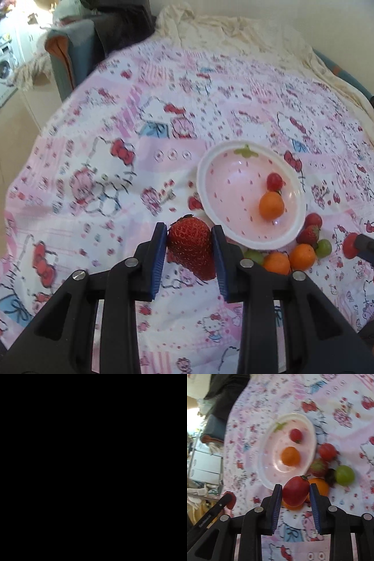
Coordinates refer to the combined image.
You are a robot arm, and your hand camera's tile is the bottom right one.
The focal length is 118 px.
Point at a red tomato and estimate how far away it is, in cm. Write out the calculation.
Position in the image: (296, 491)
Endpoints: (284, 485), (306, 497)
Apparent size = √((306 - 284)² + (497 - 485)²) = 25 px
Physical size ≈ 2.7 cm
Depth = focal length · physical size / apparent size = 118 · 2.7 / 25 = 12.7 cm
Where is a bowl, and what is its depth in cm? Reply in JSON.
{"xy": [270, 443], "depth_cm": 34.8}
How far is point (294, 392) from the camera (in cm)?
32.9
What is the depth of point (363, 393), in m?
0.18
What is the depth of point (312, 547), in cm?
16.3
